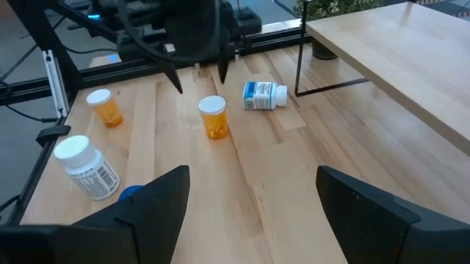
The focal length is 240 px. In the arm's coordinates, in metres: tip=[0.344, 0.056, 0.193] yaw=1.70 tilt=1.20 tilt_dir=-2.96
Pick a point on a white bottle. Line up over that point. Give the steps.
White bottle: at (89, 169)
Where the gripper would land: below the image
Error right in the image ≈ -0.221 m
Error up in the image ≈ 0.132 m
Image right, in the arm's axes = (cos(yaw), sin(yaw)) = (cos(1.70), sin(1.70)) = (-0.129, 0.992)
Image up, in the arm's axes = (-sin(yaw), cos(yaw)) = (-0.992, -0.129)
Move = error right × image right + error up × image up = -0.221 × (-0.129, 0.992) + 0.132 × (-0.992, -0.129) = (-0.102, -0.236) m
Target = tip + move = (0.344, 0.056) + (-0.102, -0.236) = (0.242, -0.180) m
Length of the move = √((-0.102)² + (-0.236)²) = 0.257 m
Lined up to begin with (within 0.02 m)? 0.257 ≥ 0.02, so no
